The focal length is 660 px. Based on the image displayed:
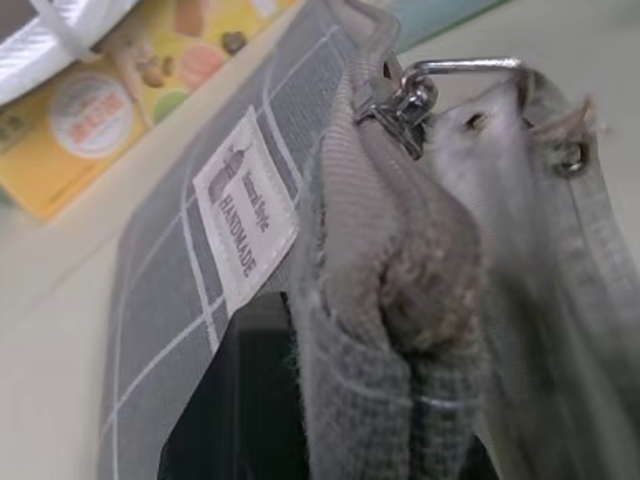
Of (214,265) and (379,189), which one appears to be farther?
(214,265)

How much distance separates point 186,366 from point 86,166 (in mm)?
251

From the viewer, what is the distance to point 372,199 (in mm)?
65

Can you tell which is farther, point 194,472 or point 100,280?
point 100,280

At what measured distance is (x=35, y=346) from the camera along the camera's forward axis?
24.1 cm

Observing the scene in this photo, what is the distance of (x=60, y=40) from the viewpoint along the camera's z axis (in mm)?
302

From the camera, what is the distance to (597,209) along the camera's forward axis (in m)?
0.133

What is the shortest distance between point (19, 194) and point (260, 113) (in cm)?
23.0

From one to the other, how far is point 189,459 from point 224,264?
7.9cm

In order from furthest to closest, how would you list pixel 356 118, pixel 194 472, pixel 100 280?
1. pixel 100 280
2. pixel 356 118
3. pixel 194 472

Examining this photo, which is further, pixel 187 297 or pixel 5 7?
pixel 5 7

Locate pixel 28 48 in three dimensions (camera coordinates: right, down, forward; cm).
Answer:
(-13.8, -9.1, 29.8)

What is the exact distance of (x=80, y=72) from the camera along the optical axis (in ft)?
1.107

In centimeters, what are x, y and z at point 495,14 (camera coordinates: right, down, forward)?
(6.5, -8.5, 25.8)

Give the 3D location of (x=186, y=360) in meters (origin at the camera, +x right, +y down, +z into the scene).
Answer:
(-0.028, 0.025, 0.135)

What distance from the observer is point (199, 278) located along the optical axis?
144 mm

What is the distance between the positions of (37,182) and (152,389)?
239 mm

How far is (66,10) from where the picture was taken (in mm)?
304

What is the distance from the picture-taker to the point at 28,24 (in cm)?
29.8

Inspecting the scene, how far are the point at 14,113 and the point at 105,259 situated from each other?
11.1 cm

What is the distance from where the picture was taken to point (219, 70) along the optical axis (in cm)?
38.4

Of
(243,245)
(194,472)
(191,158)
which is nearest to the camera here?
(194,472)

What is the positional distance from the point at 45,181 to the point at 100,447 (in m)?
0.216
